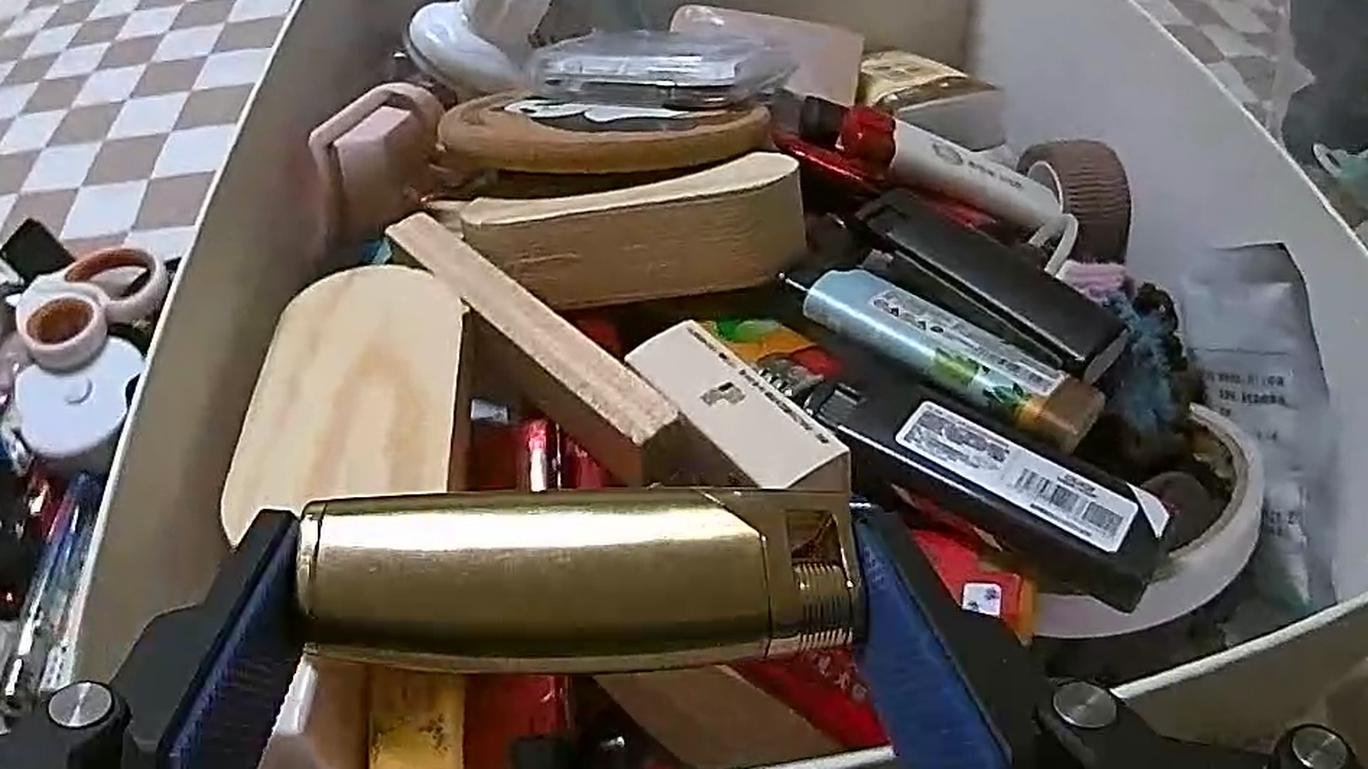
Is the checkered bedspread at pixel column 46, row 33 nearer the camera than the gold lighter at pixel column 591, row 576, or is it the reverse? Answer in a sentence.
The gold lighter is nearer the lens.

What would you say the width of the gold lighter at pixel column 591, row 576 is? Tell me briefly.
Best guess: 2.3 centimeters.

